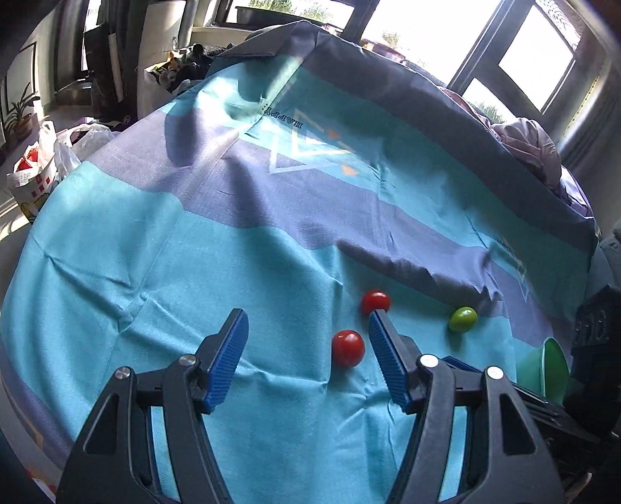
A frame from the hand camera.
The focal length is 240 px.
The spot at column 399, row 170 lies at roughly 42 cm from the camera.
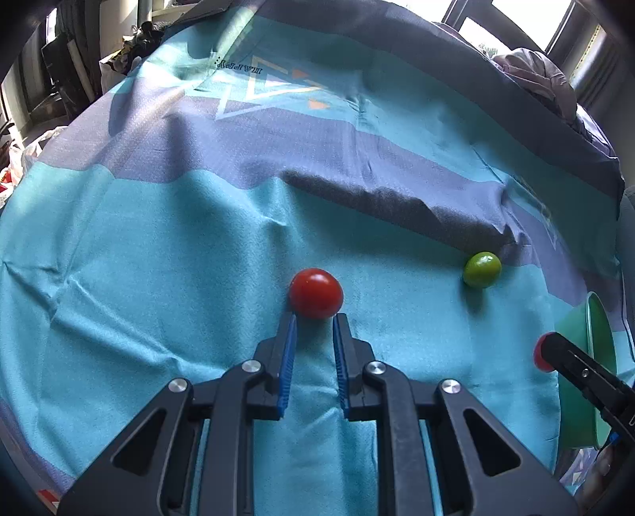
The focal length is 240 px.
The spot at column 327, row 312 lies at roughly 14 cm from the camera.
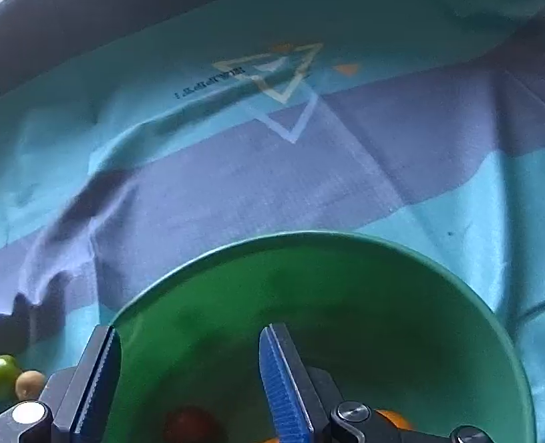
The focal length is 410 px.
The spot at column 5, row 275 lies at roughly 34 cm from the camera.
